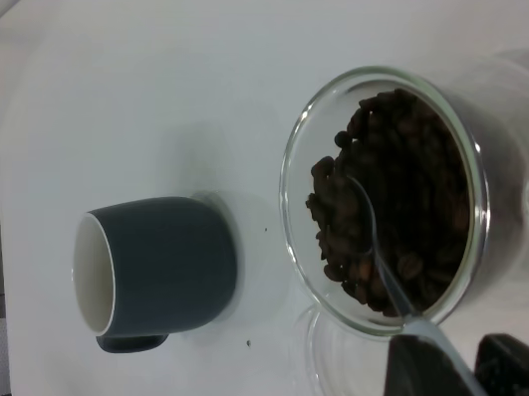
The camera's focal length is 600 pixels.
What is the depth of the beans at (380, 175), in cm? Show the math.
True span ≈ 7.4 cm
Edges: (360, 102), (419, 310)
Apparent span = √((419 − 360)² + (310 − 102)²) = 216 px
Distance = focal length × true span ÷ apparent span = 600 × 7.4 ÷ 216 = 20.6 cm
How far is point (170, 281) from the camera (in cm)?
37.1
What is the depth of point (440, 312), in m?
0.192
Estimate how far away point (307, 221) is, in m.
0.241
